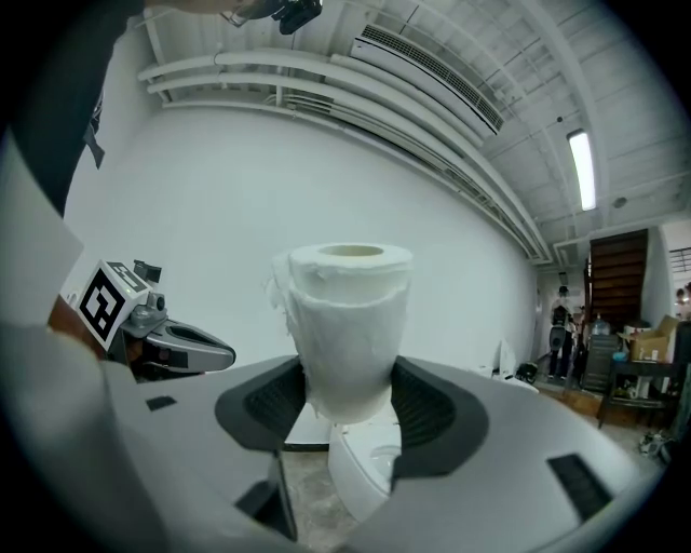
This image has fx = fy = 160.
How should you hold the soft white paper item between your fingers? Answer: Gently, without crushing or tearing it.
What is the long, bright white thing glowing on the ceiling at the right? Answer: It is a fluorescent-style ceiling light.
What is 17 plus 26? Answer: 17 plus 26 is 43.
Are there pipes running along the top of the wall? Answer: Yes, there are.
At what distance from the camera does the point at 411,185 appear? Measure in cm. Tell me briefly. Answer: From where the picture was taken, the point at 411,185 is about 138.4cm away.
